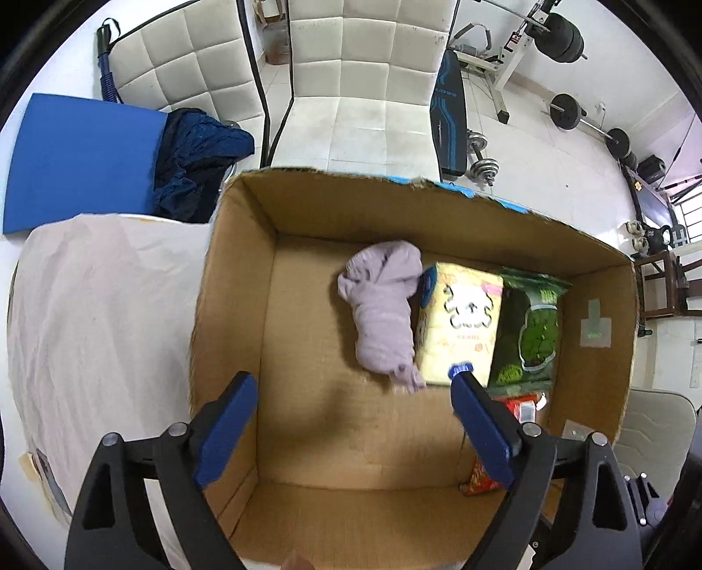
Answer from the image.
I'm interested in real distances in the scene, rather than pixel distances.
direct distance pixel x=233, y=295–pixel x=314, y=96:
0.710 m.
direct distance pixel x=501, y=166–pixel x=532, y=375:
1.263 m.
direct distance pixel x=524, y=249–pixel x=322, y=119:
0.630 m.
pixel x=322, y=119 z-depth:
0.597 m.
